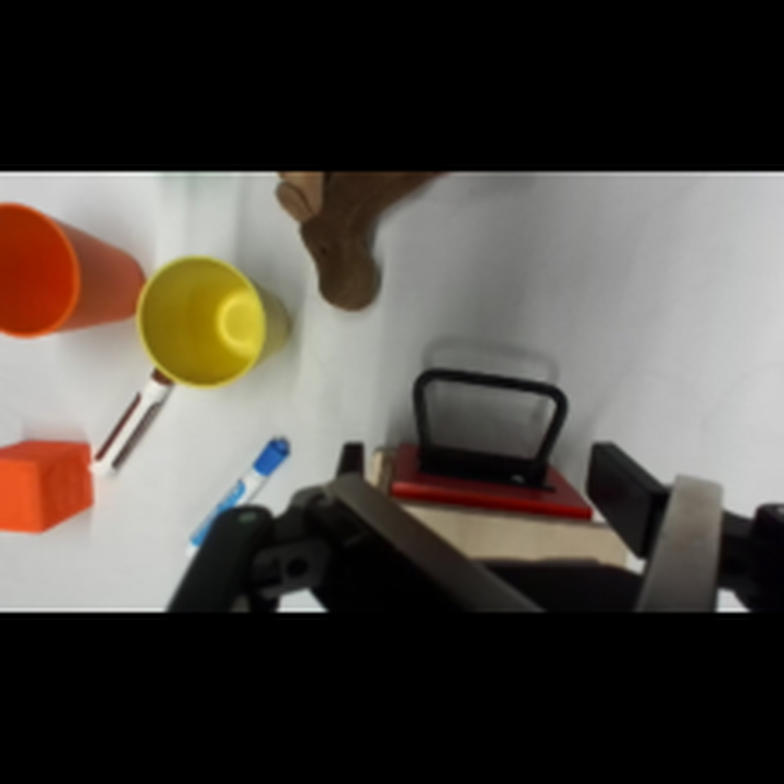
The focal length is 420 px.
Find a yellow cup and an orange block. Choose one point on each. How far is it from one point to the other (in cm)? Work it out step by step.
Yellow cup: pixel (201, 323), depth ≈ 31.3 cm
Orange block: pixel (43, 484), depth ≈ 31.9 cm
Gap across the image ≈ 17.2 cm
Depth gap = 31.9 - 31.3 = 0.6 cm
Straight-line distance = sqrt(gap across the image^2 + depth gap^2) = sqrt(17.2^2 + 0.6^2) = 17.2 cm
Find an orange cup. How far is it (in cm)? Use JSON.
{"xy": [54, 274], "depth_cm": 31.4}
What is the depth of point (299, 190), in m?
0.264
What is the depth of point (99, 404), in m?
0.354
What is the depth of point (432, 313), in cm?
32.6
